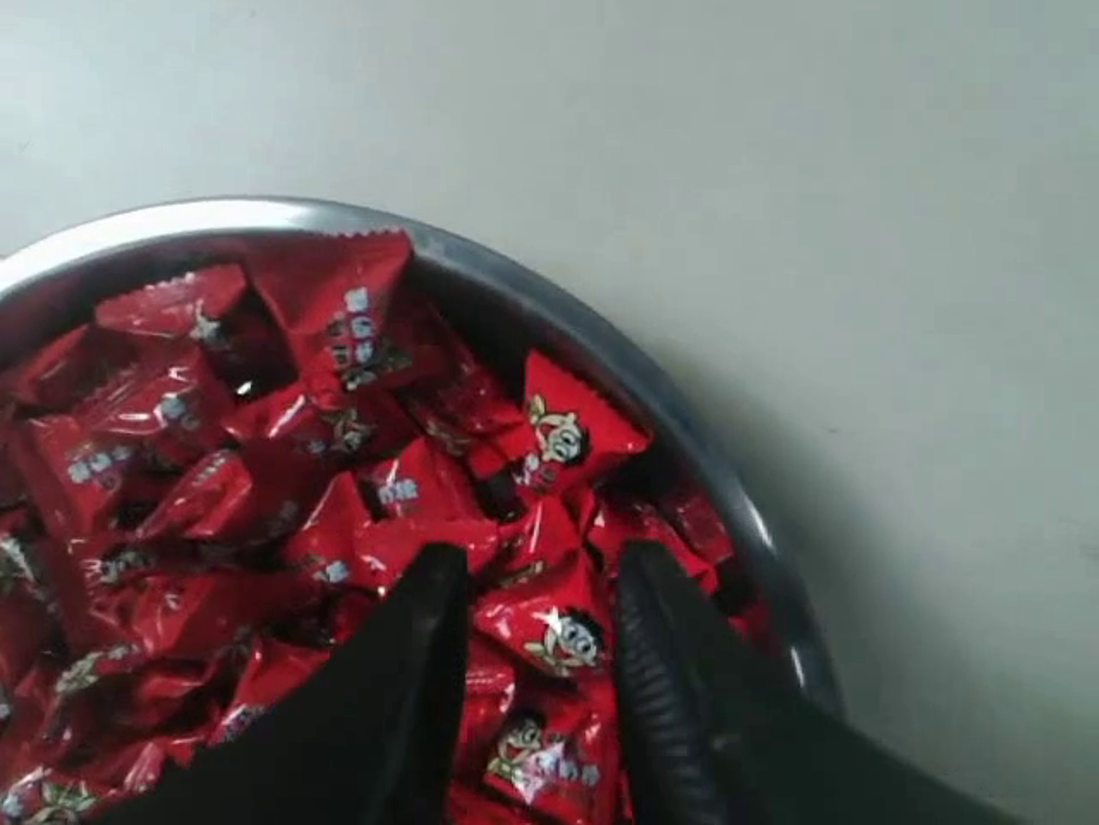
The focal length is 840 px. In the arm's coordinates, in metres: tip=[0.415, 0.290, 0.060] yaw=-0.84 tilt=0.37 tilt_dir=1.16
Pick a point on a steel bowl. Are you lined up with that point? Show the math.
Steel bowl: pixel (55, 279)
Going straight down, the gripper lands at: (581, 524)
Gap right in the picture ≈ -0.110 m
Gap up in the picture ≈ 0.049 m
Picture right, in the arm's axes = (cos(yaw), sin(yaw)) = (cos(-0.84), sin(-0.84)) = (0.667, -0.745)
Picture up, in the arm's axes = (-sin(yaw), cos(yaw)) = (0.745, 0.667)
Move = gap right × picture right + gap up × picture up = -0.110 × (0.667, -0.745) + 0.049 × (0.745, 0.667) = (-0.037, 0.115) m
Goal = tip + move = (0.415, 0.290) + (-0.037, 0.115) = (0.378, 0.405) m
Distance to move = √((-0.037)² + 0.115²) = 0.121 m
Lined up (within 0.02 m)? 0.121 ≥ 0.02, so no
